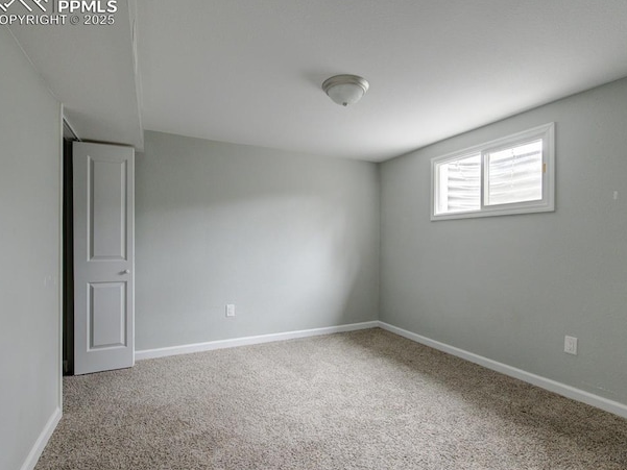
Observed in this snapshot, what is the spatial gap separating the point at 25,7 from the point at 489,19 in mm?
2099

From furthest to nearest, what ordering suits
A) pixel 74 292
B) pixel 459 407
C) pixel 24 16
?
pixel 74 292 > pixel 459 407 > pixel 24 16

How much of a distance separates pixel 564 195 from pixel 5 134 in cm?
349

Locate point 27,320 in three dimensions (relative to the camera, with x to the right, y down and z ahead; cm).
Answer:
(-146, 44, 184)

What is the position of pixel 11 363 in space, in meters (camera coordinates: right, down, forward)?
(-1.38, 0.59, 1.65)

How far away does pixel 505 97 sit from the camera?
275cm

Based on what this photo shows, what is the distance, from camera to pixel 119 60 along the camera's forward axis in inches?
72.9

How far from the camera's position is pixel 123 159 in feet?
10.9

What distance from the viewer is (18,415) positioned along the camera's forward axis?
5.55 ft

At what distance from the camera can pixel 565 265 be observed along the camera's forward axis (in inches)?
106

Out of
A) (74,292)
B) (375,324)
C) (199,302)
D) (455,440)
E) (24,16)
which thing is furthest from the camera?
(375,324)

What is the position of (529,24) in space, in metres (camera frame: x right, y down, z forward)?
(1.13, -1.10, 1.85)

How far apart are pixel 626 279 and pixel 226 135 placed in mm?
3624

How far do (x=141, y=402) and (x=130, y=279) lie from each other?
3.86 ft

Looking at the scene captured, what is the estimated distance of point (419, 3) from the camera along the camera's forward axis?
1702 mm

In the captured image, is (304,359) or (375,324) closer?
(304,359)

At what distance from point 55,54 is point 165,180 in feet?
6.47

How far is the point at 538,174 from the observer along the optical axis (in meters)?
2.93

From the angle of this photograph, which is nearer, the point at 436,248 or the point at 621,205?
the point at 621,205

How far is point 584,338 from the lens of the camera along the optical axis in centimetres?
257

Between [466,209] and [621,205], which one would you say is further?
[466,209]

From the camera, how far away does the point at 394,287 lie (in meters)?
4.59

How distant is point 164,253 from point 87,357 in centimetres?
114
